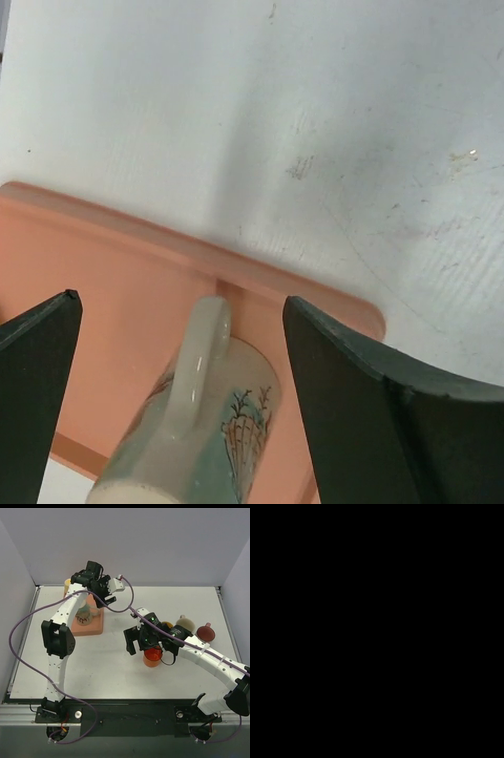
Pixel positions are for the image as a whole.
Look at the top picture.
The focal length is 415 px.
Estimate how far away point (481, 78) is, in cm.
23.8
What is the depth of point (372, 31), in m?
0.250
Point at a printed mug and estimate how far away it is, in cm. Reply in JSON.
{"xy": [201, 430], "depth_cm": 21.7}
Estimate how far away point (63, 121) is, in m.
0.330
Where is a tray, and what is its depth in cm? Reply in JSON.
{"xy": [102, 273], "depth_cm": 33.5}
